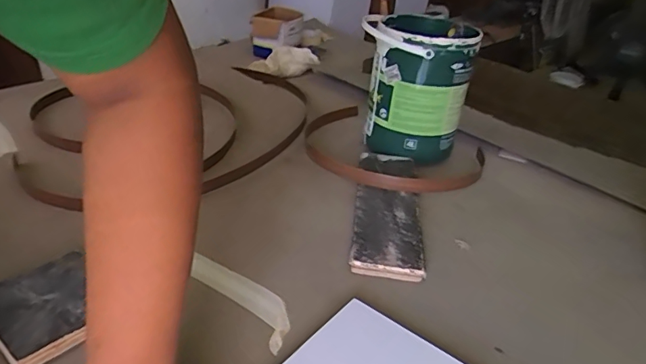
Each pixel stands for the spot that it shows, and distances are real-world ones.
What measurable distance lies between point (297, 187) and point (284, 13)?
2.540ft

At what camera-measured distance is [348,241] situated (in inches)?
24.85

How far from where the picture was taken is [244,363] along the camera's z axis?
1.666ft

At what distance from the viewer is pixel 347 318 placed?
532 mm

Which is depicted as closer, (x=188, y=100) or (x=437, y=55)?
(x=188, y=100)

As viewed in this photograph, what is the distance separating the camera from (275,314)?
526mm

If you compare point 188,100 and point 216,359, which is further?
point 216,359

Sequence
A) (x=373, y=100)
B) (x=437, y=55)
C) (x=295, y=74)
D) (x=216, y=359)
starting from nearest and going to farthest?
(x=216, y=359), (x=437, y=55), (x=373, y=100), (x=295, y=74)

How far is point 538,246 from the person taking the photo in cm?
66.3

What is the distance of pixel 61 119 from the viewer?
31.62 inches

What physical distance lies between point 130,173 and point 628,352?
0.55 metres

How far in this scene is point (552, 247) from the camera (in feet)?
2.18

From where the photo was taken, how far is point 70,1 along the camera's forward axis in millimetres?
253

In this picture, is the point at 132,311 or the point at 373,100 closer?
the point at 132,311

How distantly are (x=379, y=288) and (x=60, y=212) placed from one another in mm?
479

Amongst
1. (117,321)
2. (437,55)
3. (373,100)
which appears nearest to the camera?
(117,321)

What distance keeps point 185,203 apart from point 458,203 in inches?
19.63

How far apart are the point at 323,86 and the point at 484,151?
1.396 feet

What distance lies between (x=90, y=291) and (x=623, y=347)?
1.812ft

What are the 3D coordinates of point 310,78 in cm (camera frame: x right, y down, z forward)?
(-3.0, -25.7, 120.4)

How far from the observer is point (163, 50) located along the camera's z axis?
336 millimetres

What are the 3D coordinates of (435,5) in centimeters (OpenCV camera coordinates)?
(58.8, -91.7, 254.2)

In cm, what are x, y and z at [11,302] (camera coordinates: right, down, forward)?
(-31.3, 12.1, 48.1)
